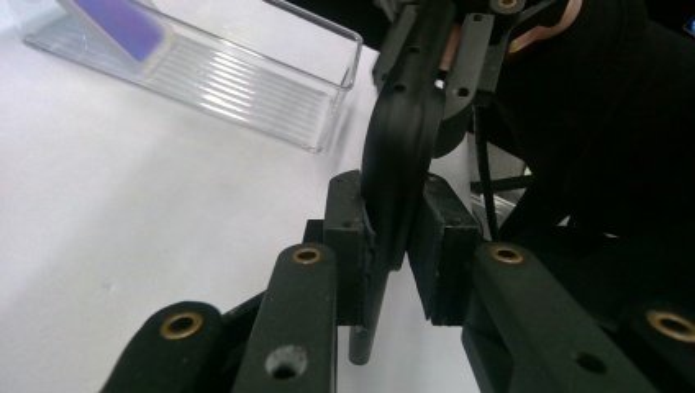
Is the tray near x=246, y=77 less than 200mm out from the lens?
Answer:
no
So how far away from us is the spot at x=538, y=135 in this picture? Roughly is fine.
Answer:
Maybe 293mm.
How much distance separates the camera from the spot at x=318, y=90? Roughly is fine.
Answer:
About 378mm from the camera.
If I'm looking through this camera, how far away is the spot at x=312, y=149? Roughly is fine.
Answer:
Roughly 321mm from the viewpoint.
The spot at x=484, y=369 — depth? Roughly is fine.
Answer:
I'd say 69mm.
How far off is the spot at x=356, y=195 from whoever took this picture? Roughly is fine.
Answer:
The spot at x=356, y=195 sits about 97mm away.
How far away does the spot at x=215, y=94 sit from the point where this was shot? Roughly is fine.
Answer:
Roughly 319mm from the viewpoint.
